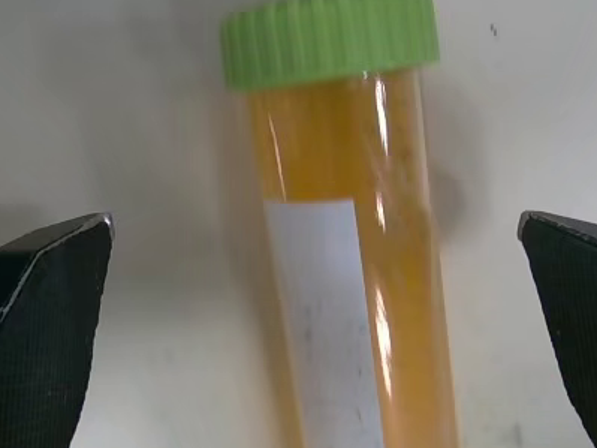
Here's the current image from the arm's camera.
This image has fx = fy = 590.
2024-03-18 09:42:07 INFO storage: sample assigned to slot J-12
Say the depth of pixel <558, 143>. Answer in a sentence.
The distance between the lens and pixel <558, 143> is 11.6 centimeters.
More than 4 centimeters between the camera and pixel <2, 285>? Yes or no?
yes
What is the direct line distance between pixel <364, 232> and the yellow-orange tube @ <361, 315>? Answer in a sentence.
The Euclidean distance from pixel <364, 232> to the yellow-orange tube @ <361, 315> measures 1.4 centimeters.
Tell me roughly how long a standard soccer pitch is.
A standard soccer pitch is roughly 105 metres long.
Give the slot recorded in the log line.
Slot J-12
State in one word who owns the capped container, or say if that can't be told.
Unknown
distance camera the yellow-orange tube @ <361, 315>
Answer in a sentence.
Seen from the camera, the yellow-orange tube @ <361, 315> lies at a depth of 10.1 centimeters.
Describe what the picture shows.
A clear tube with a green ridged cap, yellow-orange contents and a blank-looking white label lies on a pale surface between two dark gripper fingers.
